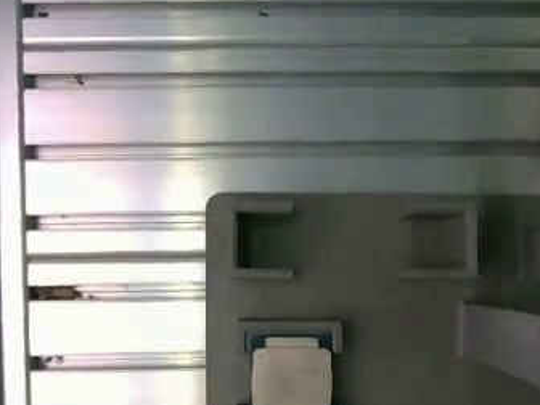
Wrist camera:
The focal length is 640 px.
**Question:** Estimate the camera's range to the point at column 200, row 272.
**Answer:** 360 mm.

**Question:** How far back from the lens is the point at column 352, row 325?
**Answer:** 350 mm.

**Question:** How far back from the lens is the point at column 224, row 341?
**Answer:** 349 mm.

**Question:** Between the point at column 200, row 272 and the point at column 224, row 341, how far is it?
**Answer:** 41 mm.

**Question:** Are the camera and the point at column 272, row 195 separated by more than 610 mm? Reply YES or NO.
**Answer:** NO.

